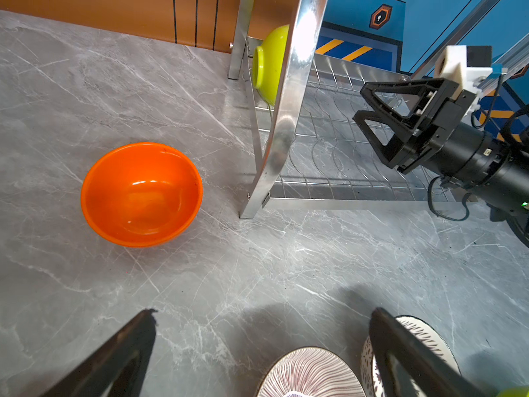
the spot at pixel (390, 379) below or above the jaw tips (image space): below
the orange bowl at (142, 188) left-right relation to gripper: left
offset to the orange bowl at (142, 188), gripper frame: left 0.141 m, down 0.022 m, forward 0.170 m
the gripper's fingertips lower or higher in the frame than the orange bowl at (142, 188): lower
